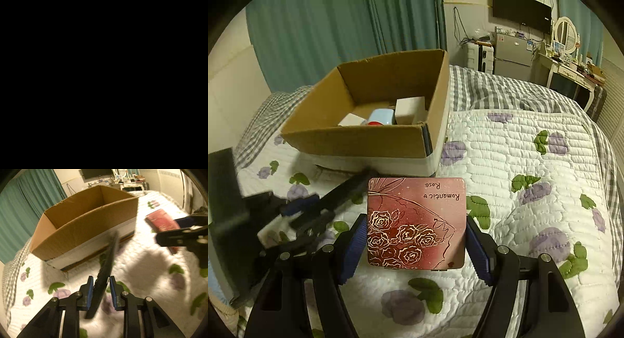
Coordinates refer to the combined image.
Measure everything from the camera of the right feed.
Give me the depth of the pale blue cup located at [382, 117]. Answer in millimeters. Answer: Looks like 260 mm.
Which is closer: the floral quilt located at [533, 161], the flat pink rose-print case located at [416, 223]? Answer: Pretty sure it's the flat pink rose-print case.
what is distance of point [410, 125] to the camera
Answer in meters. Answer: 0.120 m, roughly.
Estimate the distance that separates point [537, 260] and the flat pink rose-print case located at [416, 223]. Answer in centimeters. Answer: It comes to 8.1 cm.
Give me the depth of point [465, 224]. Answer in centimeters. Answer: Maybe 9.9 cm.
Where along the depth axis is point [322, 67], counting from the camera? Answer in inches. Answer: It's 38.9 in away.
